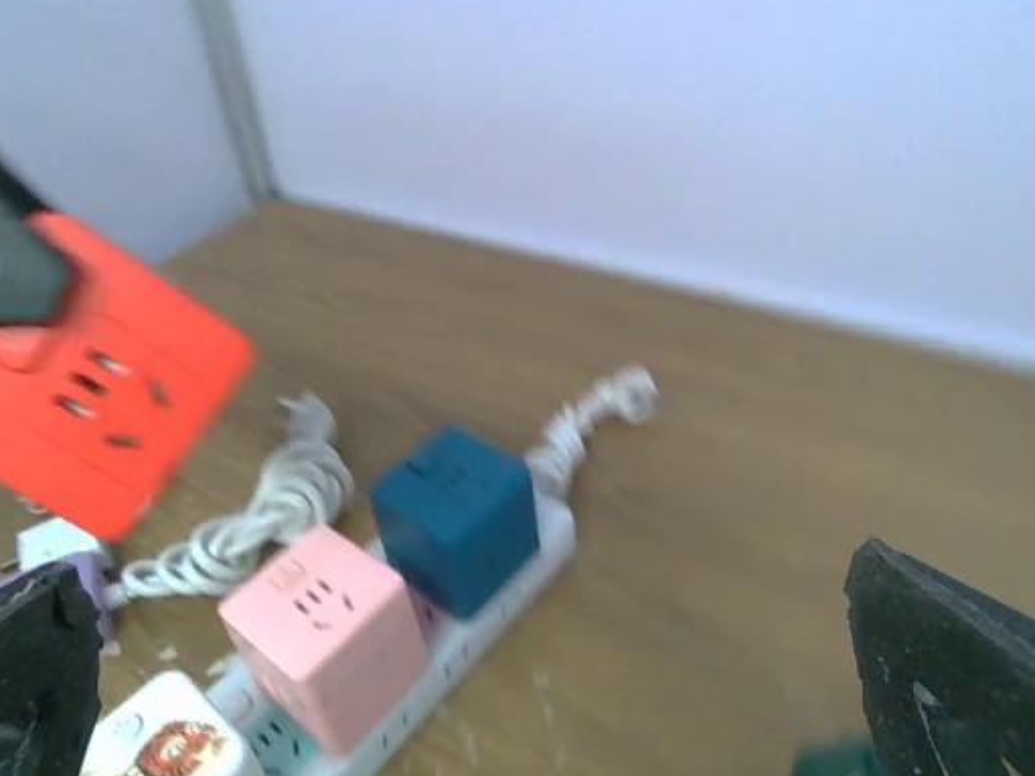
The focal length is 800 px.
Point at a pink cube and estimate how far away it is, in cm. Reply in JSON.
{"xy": [327, 633], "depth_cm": 31.2}
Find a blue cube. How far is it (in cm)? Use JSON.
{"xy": [456, 505], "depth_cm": 36.3}
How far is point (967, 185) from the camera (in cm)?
51.4
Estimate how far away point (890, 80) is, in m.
0.507
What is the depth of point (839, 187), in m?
0.562
